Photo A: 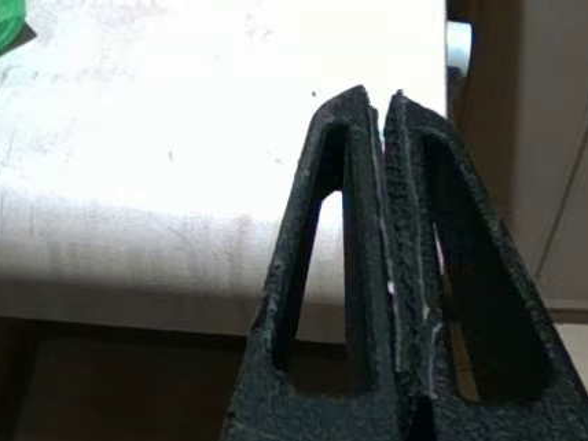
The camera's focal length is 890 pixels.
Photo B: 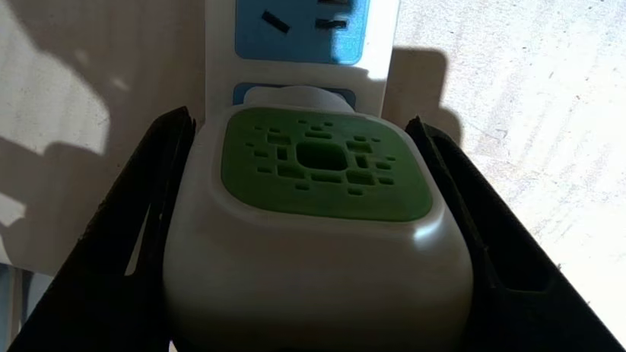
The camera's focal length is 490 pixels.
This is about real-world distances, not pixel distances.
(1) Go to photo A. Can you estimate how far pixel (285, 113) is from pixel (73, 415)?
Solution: approx. 0.782 m
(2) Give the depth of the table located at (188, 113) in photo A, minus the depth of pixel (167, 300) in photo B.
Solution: 0.307 m
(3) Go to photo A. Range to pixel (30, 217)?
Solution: approx. 0.367 m
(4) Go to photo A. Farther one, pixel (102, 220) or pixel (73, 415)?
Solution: pixel (73, 415)
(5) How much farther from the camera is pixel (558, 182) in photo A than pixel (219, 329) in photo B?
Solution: 0.845 m
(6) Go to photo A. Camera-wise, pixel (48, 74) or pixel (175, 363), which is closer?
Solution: pixel (48, 74)
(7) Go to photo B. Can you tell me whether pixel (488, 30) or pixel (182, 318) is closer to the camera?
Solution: pixel (182, 318)
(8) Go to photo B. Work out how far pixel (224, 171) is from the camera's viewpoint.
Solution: approx. 0.082 m
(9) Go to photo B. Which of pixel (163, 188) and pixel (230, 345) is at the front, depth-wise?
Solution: pixel (230, 345)
